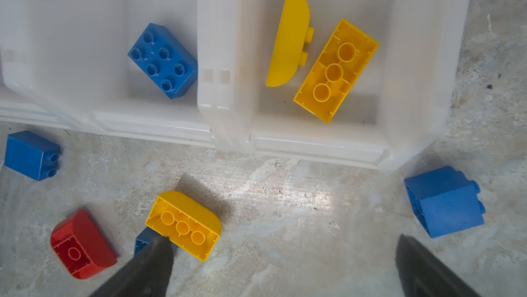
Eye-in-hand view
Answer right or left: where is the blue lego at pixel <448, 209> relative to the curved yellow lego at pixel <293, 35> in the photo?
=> right
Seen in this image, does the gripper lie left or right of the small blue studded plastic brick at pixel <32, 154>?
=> right
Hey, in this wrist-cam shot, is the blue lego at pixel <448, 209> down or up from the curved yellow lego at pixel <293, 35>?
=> down
